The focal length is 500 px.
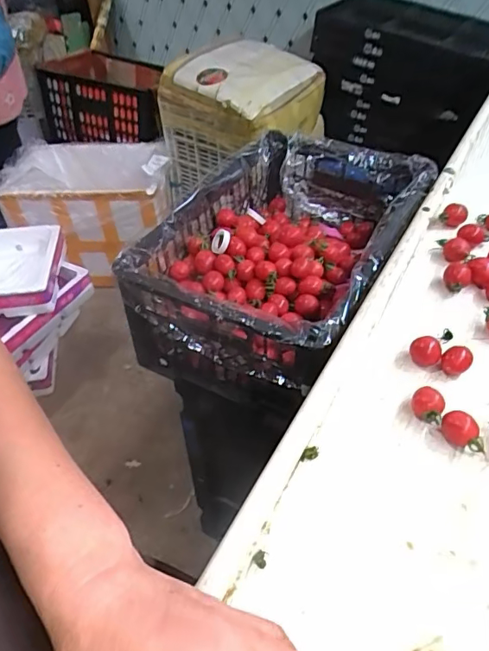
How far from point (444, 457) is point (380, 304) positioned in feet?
0.588

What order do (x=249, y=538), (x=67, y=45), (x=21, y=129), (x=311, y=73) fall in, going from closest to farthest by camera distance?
(x=249, y=538) → (x=311, y=73) → (x=21, y=129) → (x=67, y=45)

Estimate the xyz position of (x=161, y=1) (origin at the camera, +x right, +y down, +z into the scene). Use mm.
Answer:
(-353, -1374, 2118)

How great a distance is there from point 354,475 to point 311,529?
5.9 centimetres

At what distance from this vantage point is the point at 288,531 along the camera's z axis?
38.4 centimetres

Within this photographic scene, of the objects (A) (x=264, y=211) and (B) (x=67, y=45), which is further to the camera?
(B) (x=67, y=45)

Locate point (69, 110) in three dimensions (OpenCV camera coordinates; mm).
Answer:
(-629, -772, 1797)

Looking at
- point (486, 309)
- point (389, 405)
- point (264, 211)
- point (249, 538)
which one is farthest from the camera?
point (264, 211)

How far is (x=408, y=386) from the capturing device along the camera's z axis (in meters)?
0.480

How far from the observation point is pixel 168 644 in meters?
0.221

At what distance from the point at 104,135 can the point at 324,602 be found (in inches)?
70.11

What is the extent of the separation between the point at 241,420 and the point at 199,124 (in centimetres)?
110.6

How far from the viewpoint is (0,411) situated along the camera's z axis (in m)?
0.307

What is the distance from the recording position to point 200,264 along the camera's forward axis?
2.363 ft

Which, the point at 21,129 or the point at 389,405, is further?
the point at 21,129

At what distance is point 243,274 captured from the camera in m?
0.705

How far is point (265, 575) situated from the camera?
358mm

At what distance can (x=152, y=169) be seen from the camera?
1589mm

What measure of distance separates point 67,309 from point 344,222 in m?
0.770

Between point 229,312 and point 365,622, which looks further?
point 229,312

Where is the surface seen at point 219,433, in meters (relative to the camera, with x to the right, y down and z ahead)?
(-0.039, 0.171, 0.787)

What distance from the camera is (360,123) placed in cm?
173.2

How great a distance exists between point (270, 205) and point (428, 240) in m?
0.366
